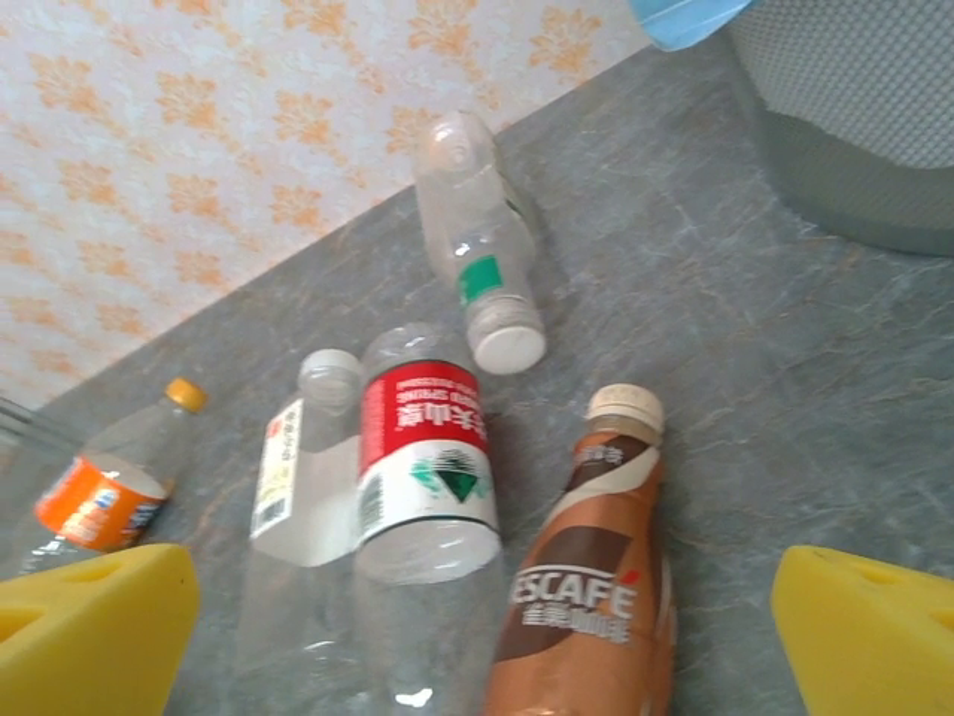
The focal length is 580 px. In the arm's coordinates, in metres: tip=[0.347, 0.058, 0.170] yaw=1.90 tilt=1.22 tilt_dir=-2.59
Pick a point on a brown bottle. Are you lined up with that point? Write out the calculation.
Brown bottle: pixel (585, 649)
Spot straight below the gripper: (732, 712)
Gap right in the picture ≈ -0.028 m
Gap up in the picture ≈ 0.012 m
Picture right, in the arm's axes = (cos(yaw), sin(yaw)) = (cos(1.90), sin(1.90)) = (-0.323, 0.946)
Picture up, in the arm's axes = (-sin(yaw), cos(yaw)) = (-0.946, -0.323)
Move = gap right · picture right + gap up · picture up = -0.028 · (-0.323, 0.946) + 0.012 · (-0.946, -0.323) = (-0.002, -0.030) m
Target = tip + move = (0.347, 0.058) + (-0.002, -0.030) = (0.345, 0.028) m
Length of the move = √((-0.002)² + (-0.030)²) = 0.030 m
Lined up (within 0.02 m)? 0.030 ≥ 0.02, so no
